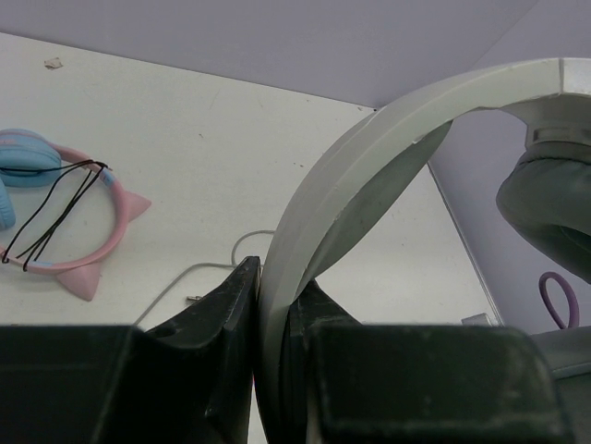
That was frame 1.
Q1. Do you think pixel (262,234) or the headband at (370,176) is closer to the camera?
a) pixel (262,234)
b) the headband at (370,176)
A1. b

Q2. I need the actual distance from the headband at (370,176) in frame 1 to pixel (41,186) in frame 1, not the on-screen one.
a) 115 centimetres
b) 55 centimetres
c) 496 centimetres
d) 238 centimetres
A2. b

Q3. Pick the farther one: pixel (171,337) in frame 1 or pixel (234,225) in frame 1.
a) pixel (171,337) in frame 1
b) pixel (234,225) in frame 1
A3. b

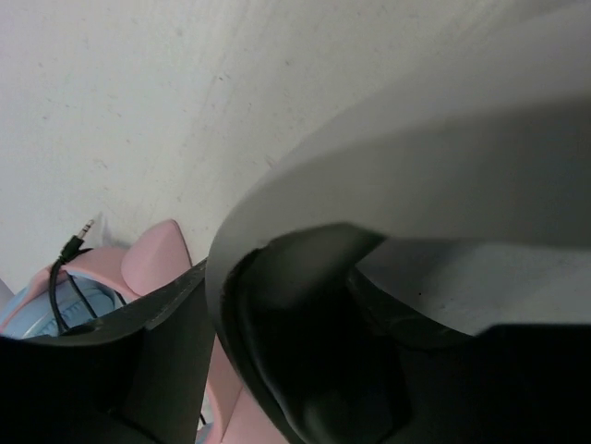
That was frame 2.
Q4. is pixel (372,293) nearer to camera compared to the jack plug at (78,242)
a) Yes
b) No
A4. a

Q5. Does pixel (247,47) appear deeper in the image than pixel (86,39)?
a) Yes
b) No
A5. b

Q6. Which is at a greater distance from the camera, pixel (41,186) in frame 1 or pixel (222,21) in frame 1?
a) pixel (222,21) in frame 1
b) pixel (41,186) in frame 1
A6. a

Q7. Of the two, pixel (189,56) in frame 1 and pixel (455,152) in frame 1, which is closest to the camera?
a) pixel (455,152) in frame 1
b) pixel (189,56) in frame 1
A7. b

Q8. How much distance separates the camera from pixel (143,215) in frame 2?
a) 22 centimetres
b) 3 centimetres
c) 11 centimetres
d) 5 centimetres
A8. a

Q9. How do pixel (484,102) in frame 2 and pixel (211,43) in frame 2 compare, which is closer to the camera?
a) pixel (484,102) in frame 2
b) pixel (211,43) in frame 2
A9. a

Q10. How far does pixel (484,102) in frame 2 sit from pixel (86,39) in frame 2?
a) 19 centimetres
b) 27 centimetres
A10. a

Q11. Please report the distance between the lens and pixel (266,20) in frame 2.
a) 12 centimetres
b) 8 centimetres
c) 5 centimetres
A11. a

